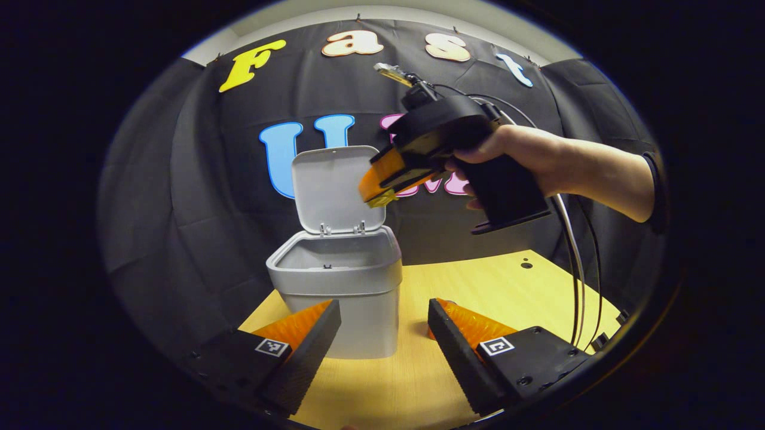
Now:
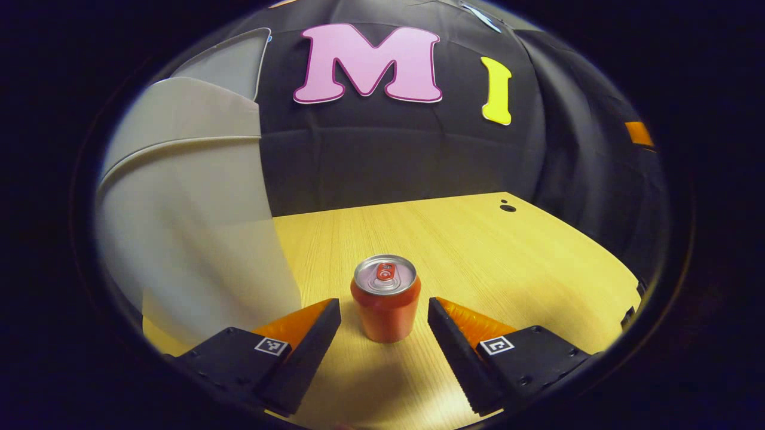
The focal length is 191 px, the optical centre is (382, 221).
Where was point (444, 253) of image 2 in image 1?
[475, 299]
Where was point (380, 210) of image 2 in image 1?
[436, 267]
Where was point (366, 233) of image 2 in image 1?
[428, 285]
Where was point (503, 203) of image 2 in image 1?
[524, 261]
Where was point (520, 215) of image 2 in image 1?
[534, 270]
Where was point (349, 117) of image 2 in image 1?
[421, 207]
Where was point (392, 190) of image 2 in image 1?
[446, 254]
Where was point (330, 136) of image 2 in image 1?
[408, 219]
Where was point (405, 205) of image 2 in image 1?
[454, 264]
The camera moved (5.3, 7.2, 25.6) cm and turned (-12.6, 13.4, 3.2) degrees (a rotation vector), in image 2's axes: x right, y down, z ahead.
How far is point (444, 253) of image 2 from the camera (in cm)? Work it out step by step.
Same point in image 1: (475, 299)
Lens distortion: too large to triangulate
Depth ≈ 35.6 cm
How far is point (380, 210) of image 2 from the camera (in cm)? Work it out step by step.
Same point in image 1: (436, 267)
Lens distortion: too large to triangulate
Depth ≈ 53.5 cm
